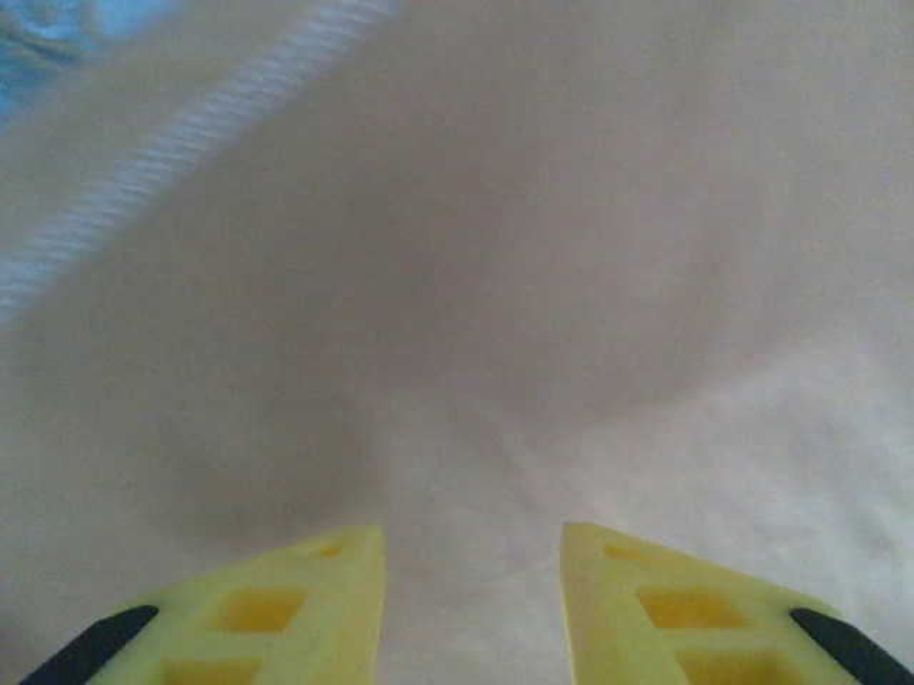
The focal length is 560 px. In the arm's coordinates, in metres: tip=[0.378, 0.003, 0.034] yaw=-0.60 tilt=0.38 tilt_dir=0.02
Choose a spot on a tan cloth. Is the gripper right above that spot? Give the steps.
Tan cloth: pixel (566, 260)
Spot straight below the gripper: (442, 500)
Gap right in the image ≈ 0.024 m
Gap up in the image ≈ 0.047 m
Image right, in the arm's axes = (cos(yaw), sin(yaw)) = (cos(-0.60), sin(-0.60)) = (0.825, -0.565)
Image up, in the arm's axes = (-sin(yaw), cos(yaw)) = (0.565, 0.825)
Move = gap right × image right + gap up × image up = 0.024 × (0.825, -0.565) + 0.047 × (0.565, 0.825) = (0.046, 0.025) m
Goal = tip + move = (0.378, 0.003) + (0.046, 0.025) = (0.424, 0.028) m
Distance to move = √(0.046² + 0.025²) = 0.052 m
Lined up (within 0.02 m)? 0.052 ≥ 0.02, so no
